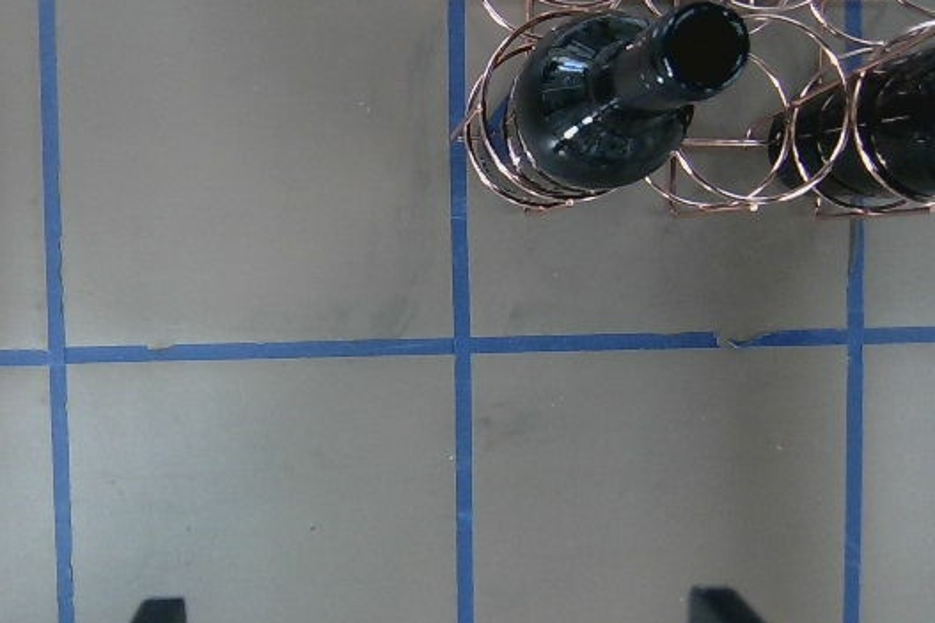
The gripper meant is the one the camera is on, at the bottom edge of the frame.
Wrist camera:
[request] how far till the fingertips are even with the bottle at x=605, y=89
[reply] 15 centimetres
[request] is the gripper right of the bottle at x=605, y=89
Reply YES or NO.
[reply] NO
